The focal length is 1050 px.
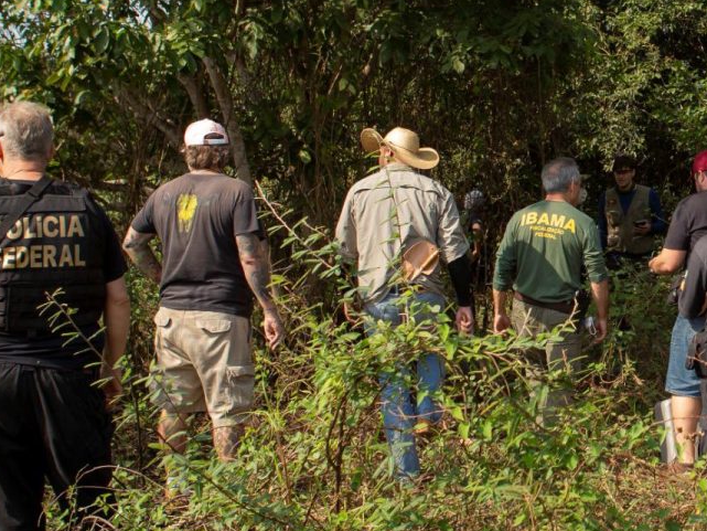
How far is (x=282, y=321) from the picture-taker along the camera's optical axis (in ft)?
16.1

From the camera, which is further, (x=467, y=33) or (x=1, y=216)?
(x=467, y=33)

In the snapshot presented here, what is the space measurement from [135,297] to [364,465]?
3.63 metres

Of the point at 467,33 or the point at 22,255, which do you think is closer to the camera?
the point at 22,255

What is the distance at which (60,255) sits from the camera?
3.55 m

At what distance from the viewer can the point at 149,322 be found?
6785mm

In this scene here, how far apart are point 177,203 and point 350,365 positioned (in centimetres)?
179

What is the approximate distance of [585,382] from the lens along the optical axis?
5.71 meters

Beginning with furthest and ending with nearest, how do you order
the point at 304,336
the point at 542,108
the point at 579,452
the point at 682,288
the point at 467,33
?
the point at 542,108 → the point at 467,33 → the point at 304,336 → the point at 682,288 → the point at 579,452

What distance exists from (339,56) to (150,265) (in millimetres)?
2787

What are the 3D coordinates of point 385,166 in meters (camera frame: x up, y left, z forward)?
(0.44, -0.14, 4.66)

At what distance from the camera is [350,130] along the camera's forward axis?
24.9 ft

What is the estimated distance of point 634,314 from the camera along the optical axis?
6.89 metres

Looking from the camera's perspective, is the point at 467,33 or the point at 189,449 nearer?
the point at 189,449

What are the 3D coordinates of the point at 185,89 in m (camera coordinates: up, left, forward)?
(1.19, 1.14, 7.16)

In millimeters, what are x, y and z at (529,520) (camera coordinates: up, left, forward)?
(-744, -515, 3047)

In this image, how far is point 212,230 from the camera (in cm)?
442

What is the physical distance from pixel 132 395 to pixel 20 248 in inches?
28.4

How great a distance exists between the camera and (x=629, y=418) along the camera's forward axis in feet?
12.2

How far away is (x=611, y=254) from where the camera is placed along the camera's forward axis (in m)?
7.57

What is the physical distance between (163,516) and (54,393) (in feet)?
2.23

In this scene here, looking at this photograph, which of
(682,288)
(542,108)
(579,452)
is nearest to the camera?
(579,452)

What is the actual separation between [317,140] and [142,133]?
121 cm
